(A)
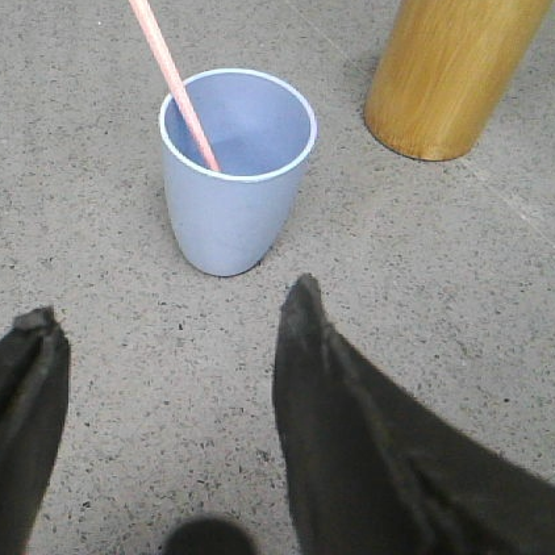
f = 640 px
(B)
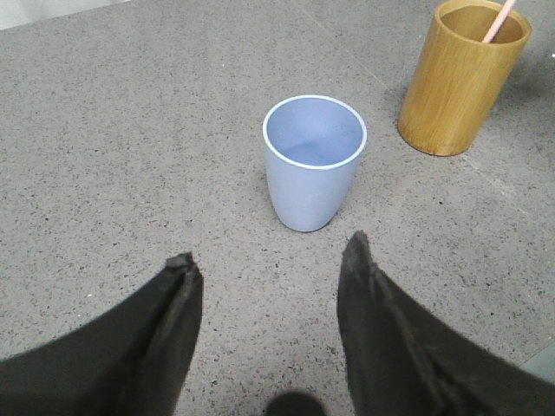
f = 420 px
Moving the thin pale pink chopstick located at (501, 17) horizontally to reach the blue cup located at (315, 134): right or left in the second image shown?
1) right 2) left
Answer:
2
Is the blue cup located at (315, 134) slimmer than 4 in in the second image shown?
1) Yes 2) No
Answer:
1
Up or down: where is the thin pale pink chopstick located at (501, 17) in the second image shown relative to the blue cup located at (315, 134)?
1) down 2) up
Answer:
2
